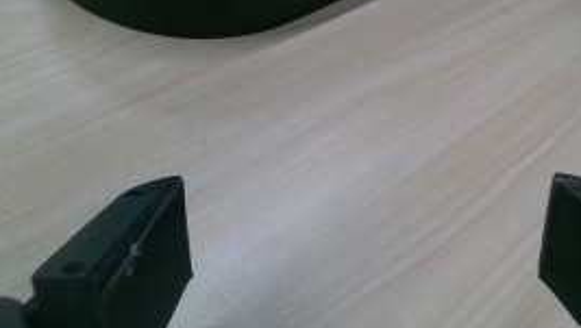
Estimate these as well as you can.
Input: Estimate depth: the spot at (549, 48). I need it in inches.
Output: 9.0 inches.
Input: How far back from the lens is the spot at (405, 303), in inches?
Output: 5.9 inches.
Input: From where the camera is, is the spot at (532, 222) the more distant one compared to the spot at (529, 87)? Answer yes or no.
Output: No.
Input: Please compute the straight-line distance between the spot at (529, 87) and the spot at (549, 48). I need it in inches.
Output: 1.3 inches.
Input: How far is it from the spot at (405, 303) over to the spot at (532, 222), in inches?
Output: 2.5 inches.
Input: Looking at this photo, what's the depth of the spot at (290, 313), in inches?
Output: 5.7 inches.
